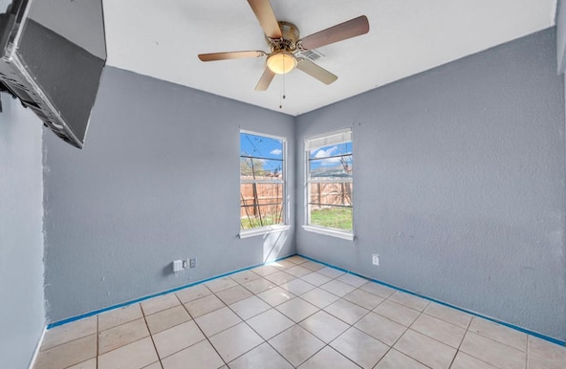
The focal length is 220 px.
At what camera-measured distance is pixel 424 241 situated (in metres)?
2.47

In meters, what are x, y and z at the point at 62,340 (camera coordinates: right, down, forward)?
(-1.84, 1.31, 1.82)

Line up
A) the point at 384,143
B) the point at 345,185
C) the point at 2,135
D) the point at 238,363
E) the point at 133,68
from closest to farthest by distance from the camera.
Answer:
the point at 2,135, the point at 238,363, the point at 133,68, the point at 384,143, the point at 345,185

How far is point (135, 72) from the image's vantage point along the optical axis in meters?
2.45

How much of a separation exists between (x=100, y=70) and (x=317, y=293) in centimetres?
276

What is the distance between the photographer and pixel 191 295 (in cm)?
256

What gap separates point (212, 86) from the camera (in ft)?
9.18

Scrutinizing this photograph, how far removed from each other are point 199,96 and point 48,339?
282 centimetres

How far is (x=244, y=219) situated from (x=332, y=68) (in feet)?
7.70

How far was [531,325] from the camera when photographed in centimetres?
187

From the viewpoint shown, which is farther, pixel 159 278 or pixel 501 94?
pixel 159 278

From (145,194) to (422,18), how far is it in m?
3.07

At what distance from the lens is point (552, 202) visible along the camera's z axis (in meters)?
1.80

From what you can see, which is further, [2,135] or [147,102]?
[147,102]

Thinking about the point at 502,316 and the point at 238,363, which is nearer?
the point at 238,363

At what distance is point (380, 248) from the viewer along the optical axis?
2857 millimetres

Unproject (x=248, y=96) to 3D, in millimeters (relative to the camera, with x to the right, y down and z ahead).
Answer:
(-488, -1237, 3106)

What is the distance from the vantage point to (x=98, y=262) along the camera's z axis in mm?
2225

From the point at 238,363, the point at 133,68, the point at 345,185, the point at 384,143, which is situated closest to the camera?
the point at 238,363

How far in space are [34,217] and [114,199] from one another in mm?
620

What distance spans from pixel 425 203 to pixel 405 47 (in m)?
1.60

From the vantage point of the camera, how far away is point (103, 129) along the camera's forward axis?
2.27 meters

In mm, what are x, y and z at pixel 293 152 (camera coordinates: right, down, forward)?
(180, -569, 3949)
